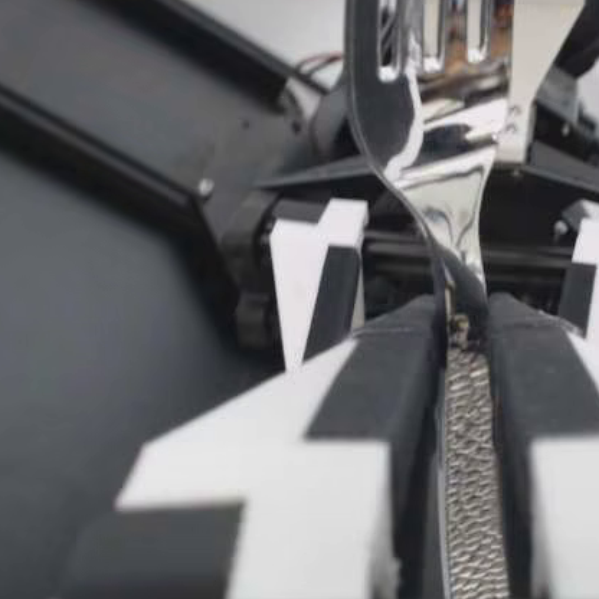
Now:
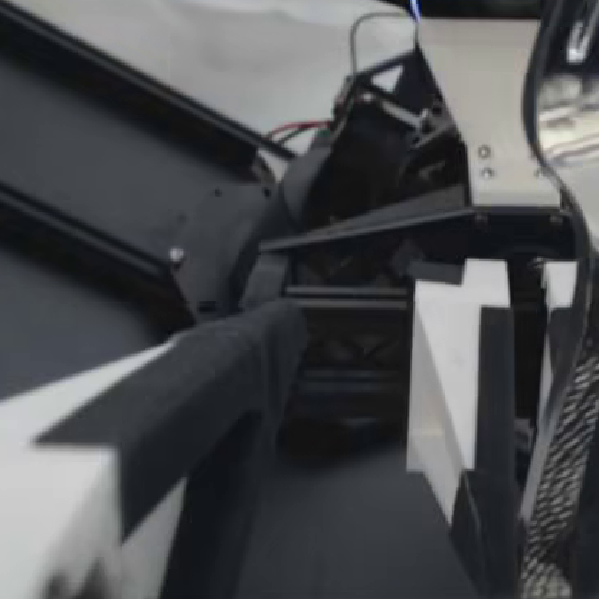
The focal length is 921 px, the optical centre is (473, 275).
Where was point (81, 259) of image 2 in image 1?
[110, 186]
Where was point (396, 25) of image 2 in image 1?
out of view
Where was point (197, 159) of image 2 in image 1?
[226, 87]
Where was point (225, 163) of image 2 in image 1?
[253, 92]
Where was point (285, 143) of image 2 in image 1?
[314, 75]
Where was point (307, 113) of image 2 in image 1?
[335, 42]
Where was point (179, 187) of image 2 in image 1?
[207, 116]
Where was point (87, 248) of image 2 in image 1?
[116, 175]
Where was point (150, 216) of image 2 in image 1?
[178, 144]
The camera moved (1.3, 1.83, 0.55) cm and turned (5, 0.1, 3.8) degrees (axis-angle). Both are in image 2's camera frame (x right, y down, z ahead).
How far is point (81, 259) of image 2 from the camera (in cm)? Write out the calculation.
Match in image 1: (110, 186)
Lens distortion: small
With the camera's turn undone = (110, 186) rotated by (-5, -0.1, -3.8) degrees = (107, 291)
Shift in y = 291 - 259 = 32 px
Pixels from centre = 291 - 275 = 16 px
Depth = (focal length * move down - pixels from centre * move ahead) / shift = (921 * 1.83 - 16 * 0.55) / 32 = (1685.43 - 8.8) / 32 = 1676.63 / 32 = 52.4 cm
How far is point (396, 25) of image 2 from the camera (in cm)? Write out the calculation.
Match in image 1: out of view, so can't triangulate
Depth ~ 84.3 cm
